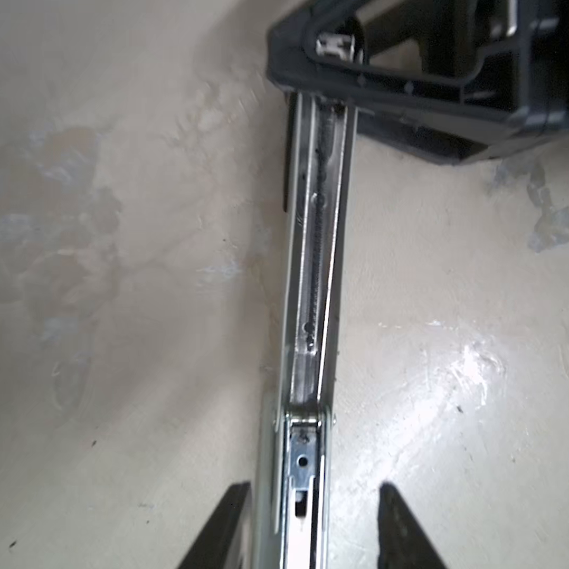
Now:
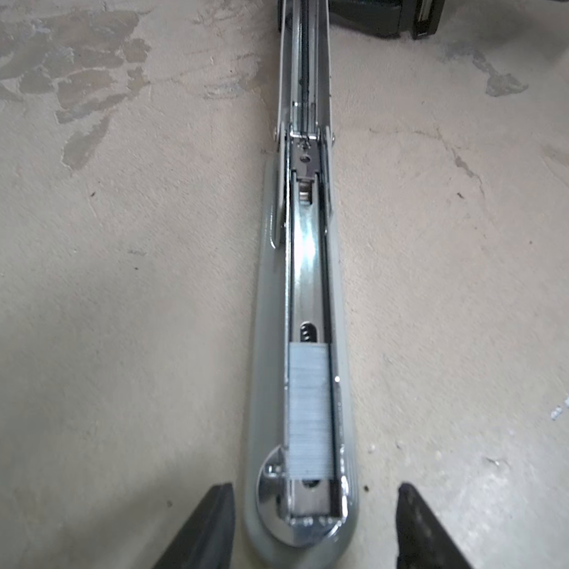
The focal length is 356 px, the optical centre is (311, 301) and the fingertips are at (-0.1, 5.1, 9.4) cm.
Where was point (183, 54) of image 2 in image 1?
[163, 213]
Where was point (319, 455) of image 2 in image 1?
out of view
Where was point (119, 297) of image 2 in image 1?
[137, 552]
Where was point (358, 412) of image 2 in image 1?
out of view
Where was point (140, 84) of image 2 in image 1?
[118, 274]
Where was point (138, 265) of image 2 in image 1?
[149, 518]
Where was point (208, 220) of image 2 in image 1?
[208, 464]
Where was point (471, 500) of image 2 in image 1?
out of view
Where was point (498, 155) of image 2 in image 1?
[514, 348]
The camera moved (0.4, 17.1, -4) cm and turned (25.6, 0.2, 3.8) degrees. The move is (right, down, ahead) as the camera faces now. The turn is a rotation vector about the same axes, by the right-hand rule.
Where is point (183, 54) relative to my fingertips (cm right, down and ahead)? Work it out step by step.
Match in image 1: (163, 213)
Lens distortion: small
With the camera's turn undone = (163, 213) rotated by (-25.6, -0.2, -3.8) degrees = (162, 385)
Disparity in y = 385 − 54 = 331 px
Pixels from centre = 385 − 301 = 84 px
Depth = (focal length × move down − pixels from centre × move ahead) ÷ disparity = (356 × 17.1 − 84 × (-4)) ÷ 331 = (6087.6 − (-336)) ÷ 331 = 6423.6 ÷ 331 = 19.4 cm
Right of the camera ≈ -7.0 cm
Down from the camera ≈ -12.6 cm
From the fingertips = (right, down, depth) − fingertips = (-7.0, -12.6, 19.4) − (-0.1, 5.1, 9.4) = (-6.9, -17.7, 10.0) cm
If I closed now, would that point be between the fingertips? no
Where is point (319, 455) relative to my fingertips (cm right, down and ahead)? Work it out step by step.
Match in image 1: out of view, so can't triangulate
Depth by eye ≈ 9.7 cm
Right of the camera ≈ 0.2 cm
Down from the camera ≈ 3.9 cm
From the fingertips = (right, down, depth) − fingertips = (0.2, 3.9, 9.7) − (-0.1, 5.1, 9.4) = (0.3, -1.2, 0.3) cm
If I closed now, would that point be between the fingertips? maybe
